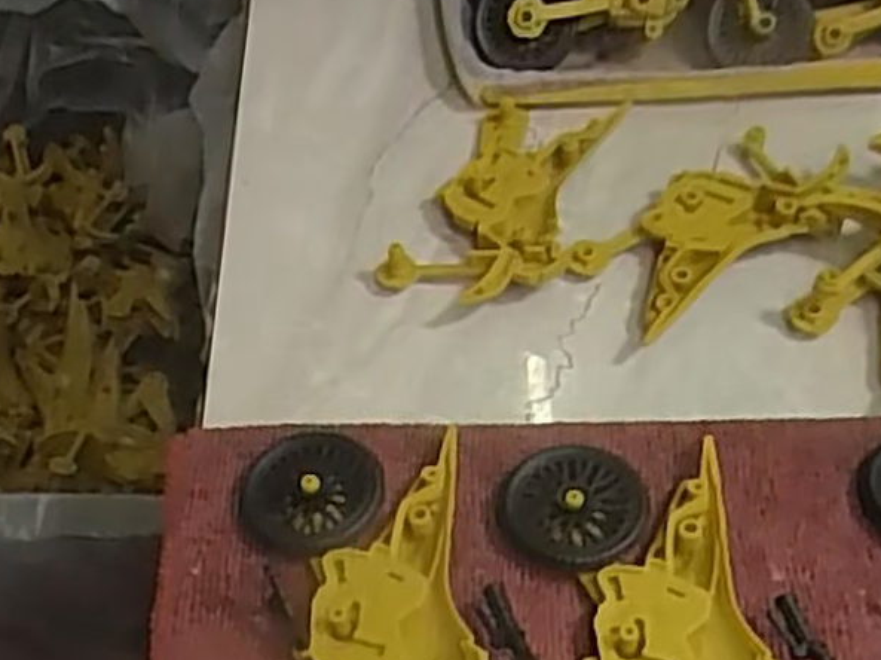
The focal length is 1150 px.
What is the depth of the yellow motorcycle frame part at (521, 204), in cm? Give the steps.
Opposite edges: (389, 246), (635, 244)
Actual size: about 8.0 cm
Size in pixels = sqrt((635 - 389)^2 + (246 - 244)^2) = 246 px
Depth = focal length * actual size / size in pixels = 1150 * 8.0 / 246 = 37.4 cm
